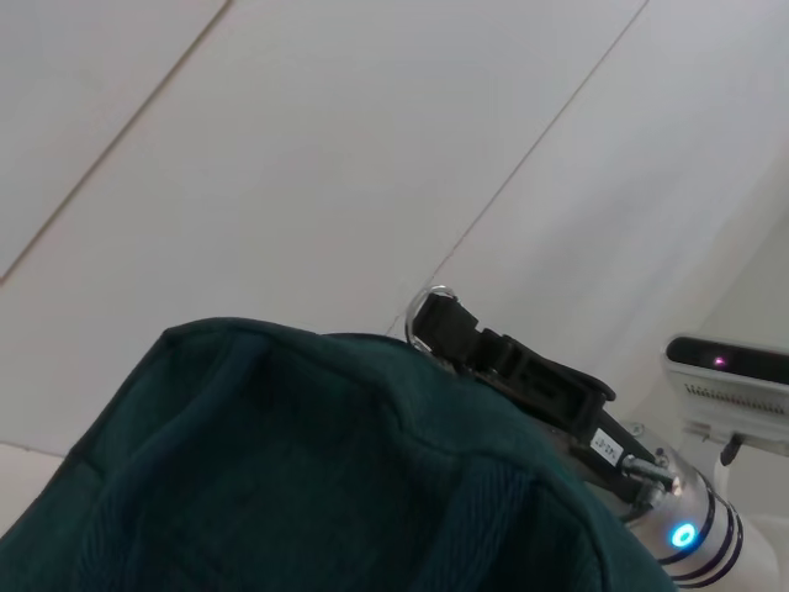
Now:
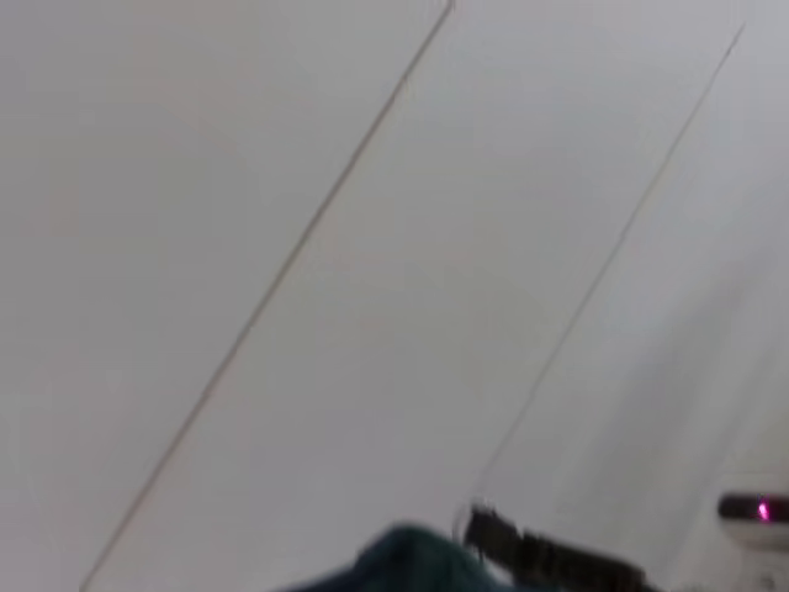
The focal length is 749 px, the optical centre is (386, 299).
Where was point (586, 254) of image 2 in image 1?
[534, 109]
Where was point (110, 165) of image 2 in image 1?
out of view
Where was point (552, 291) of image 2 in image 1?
[493, 145]
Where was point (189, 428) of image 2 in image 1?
[54, 231]
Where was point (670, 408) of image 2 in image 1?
[580, 289]
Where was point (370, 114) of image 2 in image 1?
out of view
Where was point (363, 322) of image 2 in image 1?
[280, 140]
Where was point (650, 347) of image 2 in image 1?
[576, 223]
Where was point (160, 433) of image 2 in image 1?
[16, 232]
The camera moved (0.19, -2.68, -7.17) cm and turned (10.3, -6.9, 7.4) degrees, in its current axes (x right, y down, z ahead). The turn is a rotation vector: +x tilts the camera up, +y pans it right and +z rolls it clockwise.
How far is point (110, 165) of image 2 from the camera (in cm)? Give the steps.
Match in image 1: out of view, so can't triangulate
Estimated depth ≈ 42.5 cm
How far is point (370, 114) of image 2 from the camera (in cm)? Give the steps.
Match in image 1: out of view, so can't triangulate
Estimated depth ≈ 53.6 cm
